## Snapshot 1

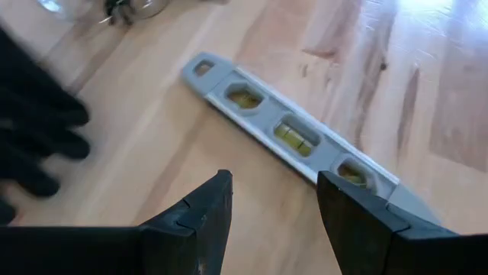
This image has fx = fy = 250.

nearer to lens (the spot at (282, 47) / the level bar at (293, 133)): level bar at (293, 133)
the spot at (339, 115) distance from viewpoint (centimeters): 20.9
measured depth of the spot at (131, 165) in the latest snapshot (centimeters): 19.3
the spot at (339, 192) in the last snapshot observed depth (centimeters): 8.3
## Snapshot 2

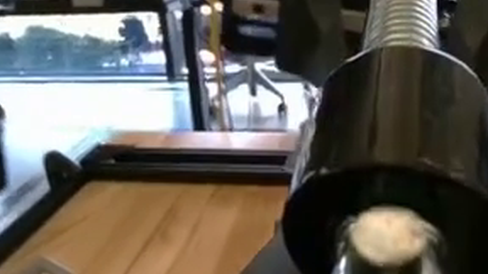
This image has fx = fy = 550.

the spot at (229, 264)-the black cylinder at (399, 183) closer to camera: black cylinder at (399, 183)
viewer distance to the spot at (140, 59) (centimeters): 373.3
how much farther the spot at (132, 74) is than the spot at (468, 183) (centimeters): 370.1
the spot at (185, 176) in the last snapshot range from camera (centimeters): 75.8
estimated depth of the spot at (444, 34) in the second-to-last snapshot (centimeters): 24.4
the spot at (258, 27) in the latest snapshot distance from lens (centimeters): 30.3
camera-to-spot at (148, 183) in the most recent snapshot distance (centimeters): 76.6
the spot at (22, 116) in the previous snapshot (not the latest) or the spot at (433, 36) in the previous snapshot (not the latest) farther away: spot at (433, 36) in the previous snapshot (not the latest)
